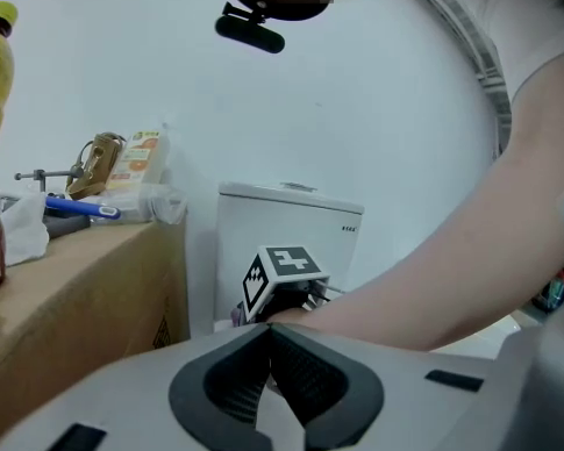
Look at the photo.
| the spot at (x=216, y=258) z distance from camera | 349 millimetres |
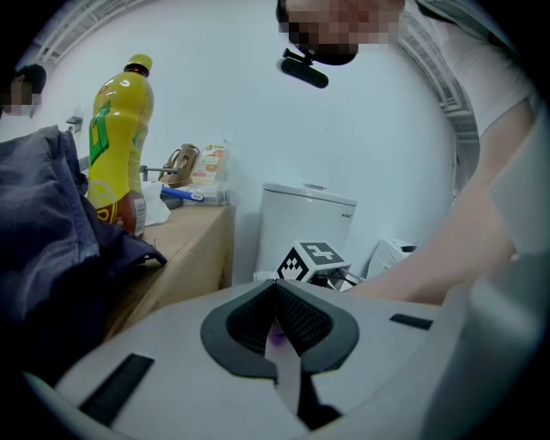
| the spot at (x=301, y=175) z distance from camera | 601 millimetres |
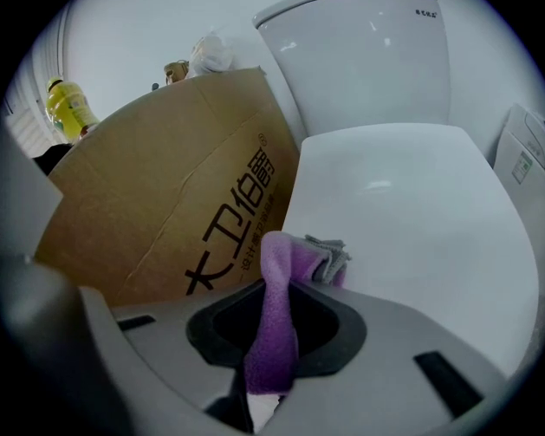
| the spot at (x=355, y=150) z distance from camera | 174 millimetres |
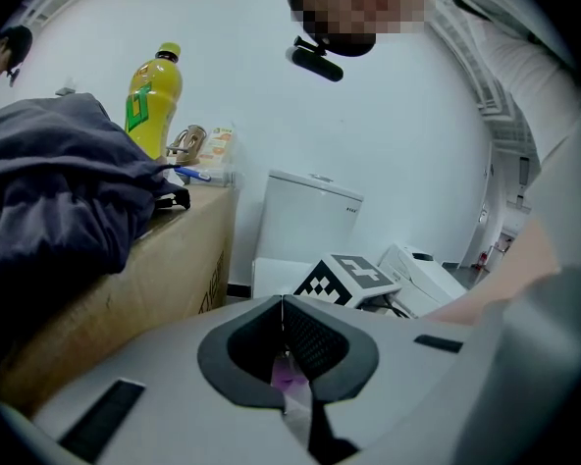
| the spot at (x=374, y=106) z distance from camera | 582 millimetres |
